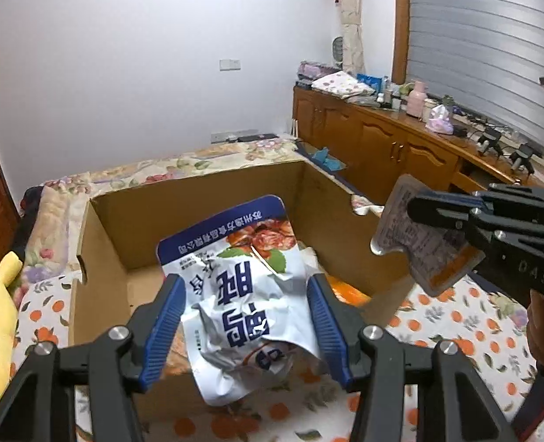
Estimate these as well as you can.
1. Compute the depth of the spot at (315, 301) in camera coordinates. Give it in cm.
10.5 centimeters from the camera.
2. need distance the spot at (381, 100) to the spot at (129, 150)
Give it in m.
~1.895 meters
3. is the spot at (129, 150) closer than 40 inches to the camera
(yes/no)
No.
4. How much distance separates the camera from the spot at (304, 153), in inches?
It's roughly 57.5 inches from the lens.
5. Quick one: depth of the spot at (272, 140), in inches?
That's 61.8 inches.
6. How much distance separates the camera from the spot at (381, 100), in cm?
The depth is 164.3 centimeters.
